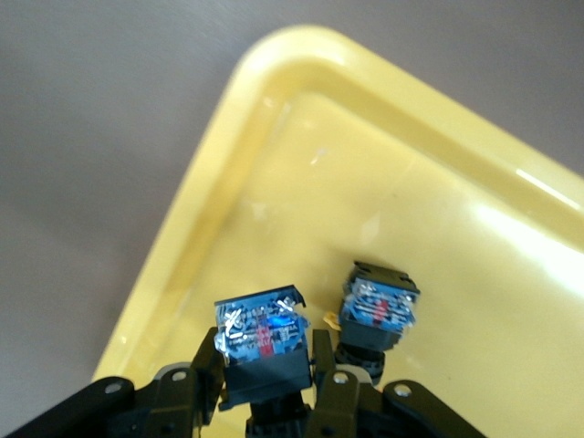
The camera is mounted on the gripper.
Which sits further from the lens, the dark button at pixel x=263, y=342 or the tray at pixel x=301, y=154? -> It would be the tray.
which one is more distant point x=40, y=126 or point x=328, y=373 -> The farther one is point x=40, y=126.
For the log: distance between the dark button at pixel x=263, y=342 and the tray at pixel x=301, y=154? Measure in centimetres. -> It's about 10 cm.
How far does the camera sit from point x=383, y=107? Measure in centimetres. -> I'd say 17 cm.
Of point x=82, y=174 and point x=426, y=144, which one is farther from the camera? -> Looks like point x=82, y=174.
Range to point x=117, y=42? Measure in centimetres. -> 19 cm.
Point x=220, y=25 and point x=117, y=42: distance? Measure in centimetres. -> 6 cm
